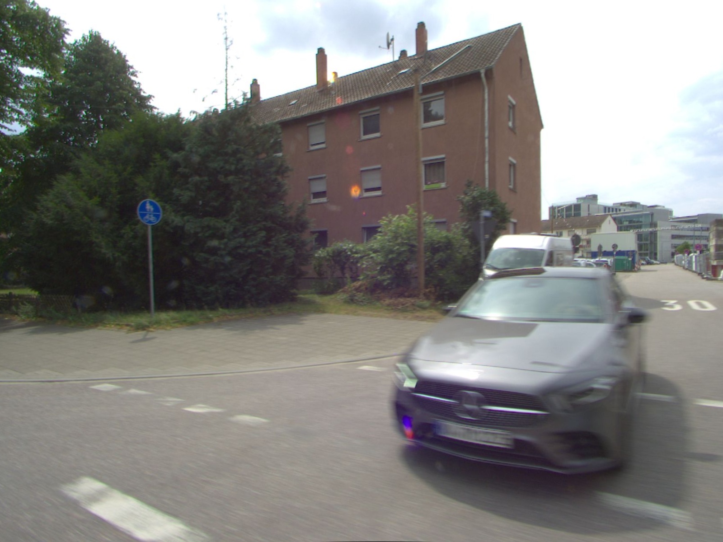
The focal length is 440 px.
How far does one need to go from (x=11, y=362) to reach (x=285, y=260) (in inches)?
311

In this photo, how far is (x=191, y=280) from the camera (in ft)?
47.9

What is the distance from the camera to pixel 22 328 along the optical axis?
473 inches

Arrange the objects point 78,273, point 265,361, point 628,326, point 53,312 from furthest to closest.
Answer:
point 78,273, point 53,312, point 265,361, point 628,326

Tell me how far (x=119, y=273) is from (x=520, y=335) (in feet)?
43.1

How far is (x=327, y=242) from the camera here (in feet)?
79.8

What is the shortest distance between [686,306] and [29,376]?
58.9 feet

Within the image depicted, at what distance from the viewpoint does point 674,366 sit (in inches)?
244

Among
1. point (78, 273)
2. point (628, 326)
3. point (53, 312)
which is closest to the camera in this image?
point (628, 326)

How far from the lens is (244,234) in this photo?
1432cm

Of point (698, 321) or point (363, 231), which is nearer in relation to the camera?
point (698, 321)

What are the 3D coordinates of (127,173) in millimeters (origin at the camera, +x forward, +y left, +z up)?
(15068, 7785, 3126)

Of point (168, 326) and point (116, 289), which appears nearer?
point (168, 326)

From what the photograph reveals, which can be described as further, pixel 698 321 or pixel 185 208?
pixel 185 208

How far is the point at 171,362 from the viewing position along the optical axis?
766 centimetres

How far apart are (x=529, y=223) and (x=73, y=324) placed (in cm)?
2084

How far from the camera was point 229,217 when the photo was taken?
1384 centimetres

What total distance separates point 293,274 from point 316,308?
2.60 metres

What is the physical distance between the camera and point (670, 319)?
11.6 m

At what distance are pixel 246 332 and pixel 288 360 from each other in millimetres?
3150

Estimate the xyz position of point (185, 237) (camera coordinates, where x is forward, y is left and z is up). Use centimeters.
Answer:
(1396, 546, 98)

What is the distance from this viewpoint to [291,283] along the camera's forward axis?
681 inches

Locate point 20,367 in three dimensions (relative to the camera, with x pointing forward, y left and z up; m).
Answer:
(7.51, 5.65, -1.54)
